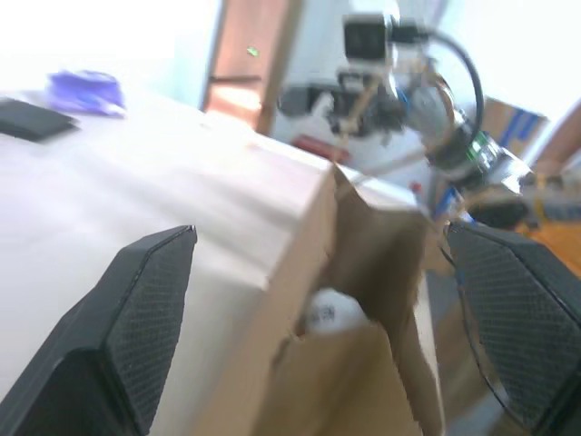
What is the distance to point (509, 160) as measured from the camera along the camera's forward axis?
40.2 centimetres

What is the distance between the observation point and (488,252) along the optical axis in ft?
0.267

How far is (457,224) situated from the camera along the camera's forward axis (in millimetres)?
100

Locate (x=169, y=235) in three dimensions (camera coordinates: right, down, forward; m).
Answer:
(-0.029, 0.005, 0.086)

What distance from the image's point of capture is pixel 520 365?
0.069m

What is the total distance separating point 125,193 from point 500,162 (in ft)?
1.455

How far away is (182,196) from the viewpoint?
47.0cm

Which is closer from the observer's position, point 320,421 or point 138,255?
point 138,255

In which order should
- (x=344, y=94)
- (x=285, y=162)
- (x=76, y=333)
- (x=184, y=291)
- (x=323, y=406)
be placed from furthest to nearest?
1. (x=285, y=162)
2. (x=344, y=94)
3. (x=323, y=406)
4. (x=184, y=291)
5. (x=76, y=333)

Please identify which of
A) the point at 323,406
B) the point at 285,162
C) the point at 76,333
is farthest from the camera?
the point at 285,162

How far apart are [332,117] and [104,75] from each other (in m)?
0.515

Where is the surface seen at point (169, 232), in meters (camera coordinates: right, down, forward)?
(-0.031, 0.004, 0.091)

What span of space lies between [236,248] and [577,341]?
0.360 m

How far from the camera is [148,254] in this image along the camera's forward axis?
0.241ft

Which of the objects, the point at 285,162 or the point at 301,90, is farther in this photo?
the point at 285,162

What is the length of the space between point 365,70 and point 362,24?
0.129 ft

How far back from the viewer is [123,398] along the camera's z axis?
0.198ft

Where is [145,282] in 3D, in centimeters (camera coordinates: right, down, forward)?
(-2.8, 1.3, 6.9)

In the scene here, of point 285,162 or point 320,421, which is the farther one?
point 285,162

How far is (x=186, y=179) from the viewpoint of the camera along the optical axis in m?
0.522

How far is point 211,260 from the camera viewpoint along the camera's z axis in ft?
1.211

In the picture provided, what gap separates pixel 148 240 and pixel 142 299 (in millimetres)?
21

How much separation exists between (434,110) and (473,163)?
0.251 ft
